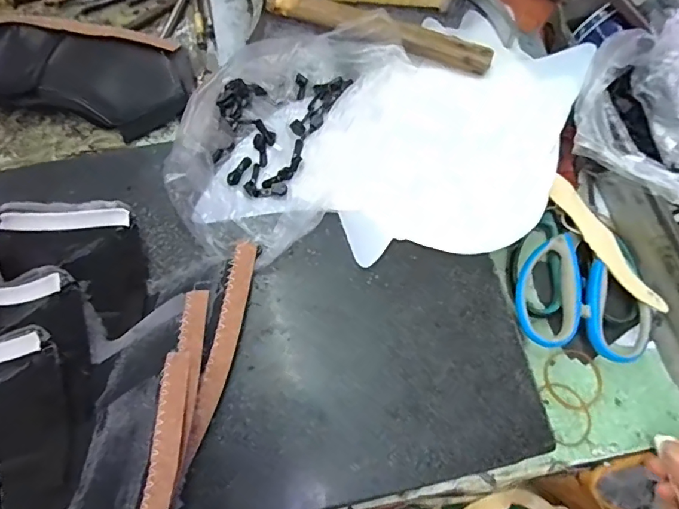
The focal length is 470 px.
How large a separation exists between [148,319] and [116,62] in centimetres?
25.0

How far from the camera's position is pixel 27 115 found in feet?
1.383

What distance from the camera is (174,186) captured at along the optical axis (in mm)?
352

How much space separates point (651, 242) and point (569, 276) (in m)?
0.070

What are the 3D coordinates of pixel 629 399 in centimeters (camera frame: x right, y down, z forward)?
(22.6, 11.4, 39.0)

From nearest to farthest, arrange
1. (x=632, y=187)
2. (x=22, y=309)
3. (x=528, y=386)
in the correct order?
(x=22, y=309), (x=528, y=386), (x=632, y=187)

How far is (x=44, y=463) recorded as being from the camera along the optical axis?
0.282m

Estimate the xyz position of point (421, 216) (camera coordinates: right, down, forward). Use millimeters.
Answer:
(64, -30, 382)

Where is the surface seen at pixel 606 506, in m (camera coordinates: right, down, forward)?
(0.206, 0.196, 0.385)

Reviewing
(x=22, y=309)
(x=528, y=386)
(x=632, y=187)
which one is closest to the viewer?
(x=22, y=309)

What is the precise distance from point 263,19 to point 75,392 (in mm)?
351

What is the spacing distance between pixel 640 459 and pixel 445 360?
16.8 centimetres

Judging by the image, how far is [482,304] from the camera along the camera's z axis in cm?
37.6

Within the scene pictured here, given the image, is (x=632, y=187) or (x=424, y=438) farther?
(x=632, y=187)

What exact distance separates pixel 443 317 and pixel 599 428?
0.147 m

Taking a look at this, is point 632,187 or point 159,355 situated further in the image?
point 632,187

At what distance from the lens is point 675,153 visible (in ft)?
1.276

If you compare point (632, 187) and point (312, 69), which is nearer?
point (312, 69)

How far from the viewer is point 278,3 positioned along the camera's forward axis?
1.377ft

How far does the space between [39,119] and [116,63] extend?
9.2 cm

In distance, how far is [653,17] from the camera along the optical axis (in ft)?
1.281

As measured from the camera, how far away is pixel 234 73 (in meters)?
0.355

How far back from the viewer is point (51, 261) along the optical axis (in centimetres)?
32.0
